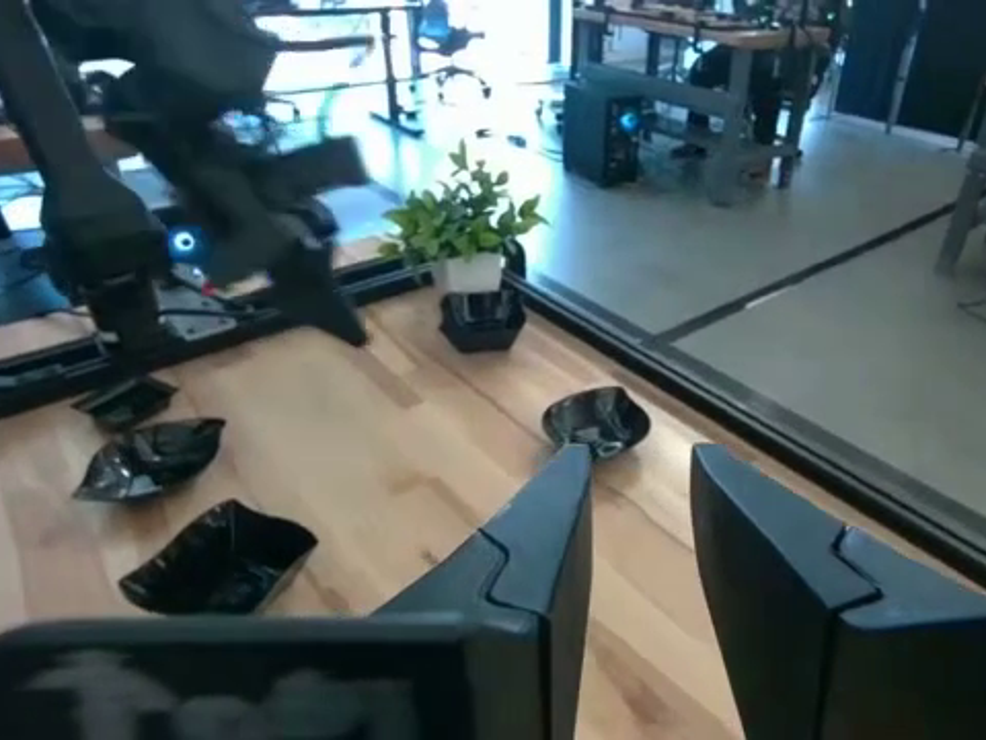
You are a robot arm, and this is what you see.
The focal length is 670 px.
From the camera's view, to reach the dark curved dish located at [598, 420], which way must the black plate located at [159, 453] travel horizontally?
Right
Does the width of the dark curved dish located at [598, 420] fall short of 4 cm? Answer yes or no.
No
